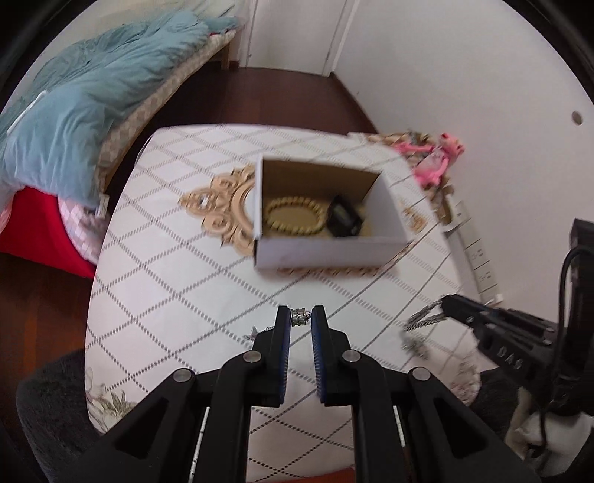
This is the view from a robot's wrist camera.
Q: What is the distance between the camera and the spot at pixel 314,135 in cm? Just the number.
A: 43.3
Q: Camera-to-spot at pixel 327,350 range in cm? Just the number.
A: 8.1
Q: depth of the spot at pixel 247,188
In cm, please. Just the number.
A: 32.6
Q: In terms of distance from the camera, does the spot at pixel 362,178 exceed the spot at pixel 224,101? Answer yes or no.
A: No.
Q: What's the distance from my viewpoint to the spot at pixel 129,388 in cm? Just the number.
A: 16.4
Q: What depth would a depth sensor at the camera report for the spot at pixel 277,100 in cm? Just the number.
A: 136.2
